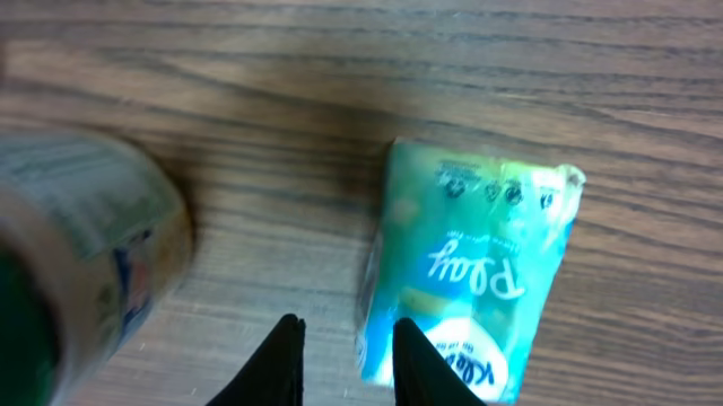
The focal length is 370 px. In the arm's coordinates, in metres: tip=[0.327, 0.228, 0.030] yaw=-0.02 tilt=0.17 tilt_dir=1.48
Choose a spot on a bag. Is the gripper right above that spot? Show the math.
Bag: at (480, 210)
Spot straight below the gripper: (357, 273)
Error right in the picture ≈ 0.031 m
Error up in the picture ≈ 0.032 m
Picture right, in the arm's axes = (cos(yaw), sin(yaw)) = (cos(-0.02), sin(-0.02)) = (1.000, -0.020)
Picture up, in the arm's axes = (-sin(yaw), cos(yaw)) = (0.020, 1.000)
Move = error right · picture right + error up · picture up = 0.031 · (1.000, -0.020) + 0.032 · (0.020, 1.000) = (0.032, 0.031) m
Goal = tip + move = (0.327, 0.228) + (0.032, 0.031) = (0.359, 0.259) m
Distance to move = √(0.032² + 0.031²) = 0.045 m
Lined up (within 0.02 m)? 0.045 ≥ 0.02, so no
